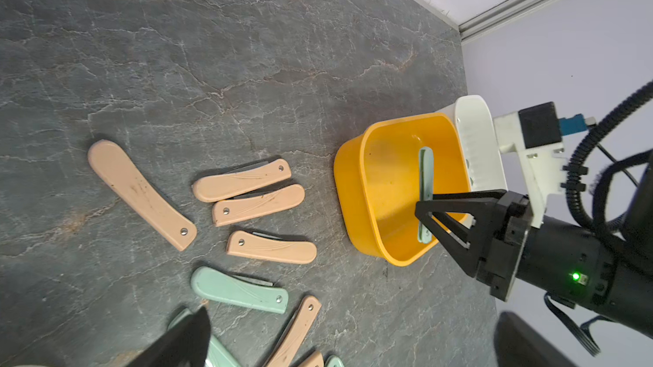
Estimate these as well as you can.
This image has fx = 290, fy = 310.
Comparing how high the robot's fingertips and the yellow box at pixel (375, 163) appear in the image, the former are lower.
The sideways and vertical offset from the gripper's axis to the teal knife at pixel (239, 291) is 9.6 cm left and 13.2 cm down.
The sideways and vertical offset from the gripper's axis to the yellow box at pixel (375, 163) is 4.9 cm right and 10.8 cm down.
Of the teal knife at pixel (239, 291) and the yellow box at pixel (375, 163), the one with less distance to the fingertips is the teal knife.
